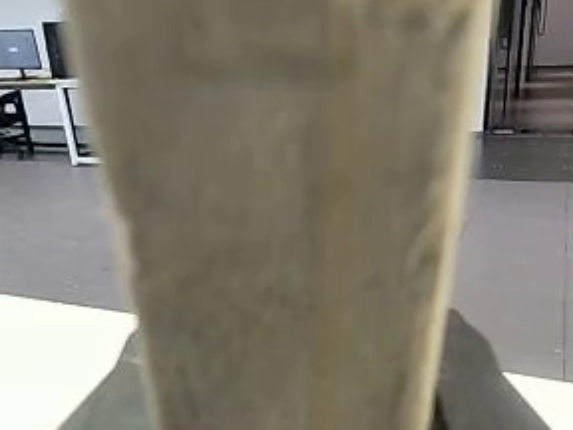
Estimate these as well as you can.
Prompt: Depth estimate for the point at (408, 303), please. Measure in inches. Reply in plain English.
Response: From the lens, the point at (408, 303) is about 2.1 inches away.

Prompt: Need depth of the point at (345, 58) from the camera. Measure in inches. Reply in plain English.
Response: The photo places the point at (345, 58) at a depth of 1.7 inches.

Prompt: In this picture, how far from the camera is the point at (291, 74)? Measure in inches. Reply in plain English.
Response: Seen from the camera, the point at (291, 74) lies at a depth of 1.7 inches.

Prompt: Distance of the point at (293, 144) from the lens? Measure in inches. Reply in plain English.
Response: Along the camera's viewing axis, the point at (293, 144) is 1.8 inches out.

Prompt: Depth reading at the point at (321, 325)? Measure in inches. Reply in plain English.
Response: The z-distance from the camera to the point at (321, 325) is 2.0 inches.

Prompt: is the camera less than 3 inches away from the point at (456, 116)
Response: Yes.

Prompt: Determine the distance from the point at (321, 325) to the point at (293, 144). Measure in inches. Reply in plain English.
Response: The distance separating the point at (321, 325) and the point at (293, 144) is roughly 0.6 inches.

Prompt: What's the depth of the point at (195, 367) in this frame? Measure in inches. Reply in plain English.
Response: Along the camera's viewing axis, the point at (195, 367) is 2.1 inches out.

